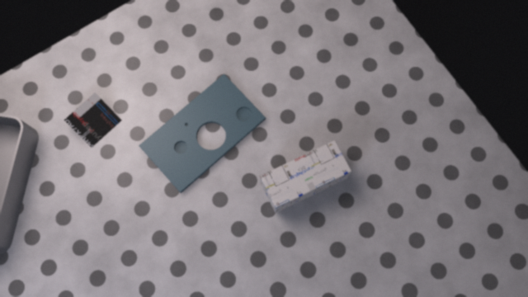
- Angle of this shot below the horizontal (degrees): 76°
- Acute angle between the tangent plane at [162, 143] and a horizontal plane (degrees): 0°
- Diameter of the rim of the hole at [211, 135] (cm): 4.3 centimetres
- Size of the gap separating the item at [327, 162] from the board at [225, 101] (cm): 6.6 centimetres
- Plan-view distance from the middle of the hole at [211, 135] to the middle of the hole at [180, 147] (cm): 4.7 centimetres
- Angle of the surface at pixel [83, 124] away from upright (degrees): 61°
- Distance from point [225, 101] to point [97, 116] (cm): 18.9 centimetres
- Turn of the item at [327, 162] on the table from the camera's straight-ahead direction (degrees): 65°
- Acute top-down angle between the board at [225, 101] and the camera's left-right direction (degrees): 42°
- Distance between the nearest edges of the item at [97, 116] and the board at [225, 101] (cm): 4.9 centimetres
